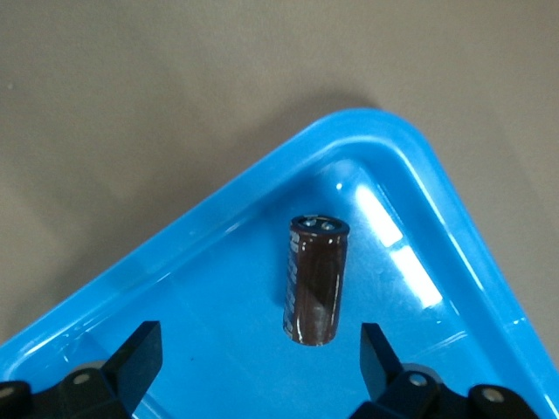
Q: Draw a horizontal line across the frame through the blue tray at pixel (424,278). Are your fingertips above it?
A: No.
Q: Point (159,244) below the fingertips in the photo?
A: No.
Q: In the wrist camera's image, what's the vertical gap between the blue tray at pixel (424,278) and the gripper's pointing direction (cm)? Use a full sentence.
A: For the arm to point straight at the blue tray at pixel (424,278), its up/down shift in the gripper's own frame is 2.3 centimeters up.
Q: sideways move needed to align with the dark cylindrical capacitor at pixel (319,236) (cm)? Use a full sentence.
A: The sideways correction needed to align the end effector with the dark cylindrical capacitor at pixel (319,236) is 2.7 centimeters right.
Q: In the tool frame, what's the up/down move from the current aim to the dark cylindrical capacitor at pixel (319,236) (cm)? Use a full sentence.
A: In the gripper frame, the vertical correction needed to align with the dark cylindrical capacitor at pixel (319,236) is 5.3 centimeters up.
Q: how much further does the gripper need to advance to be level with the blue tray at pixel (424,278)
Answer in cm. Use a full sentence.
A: Measured along the approach axis, the fingertips are short of the blue tray at pixel (424,278) by 2.9 centimeters.
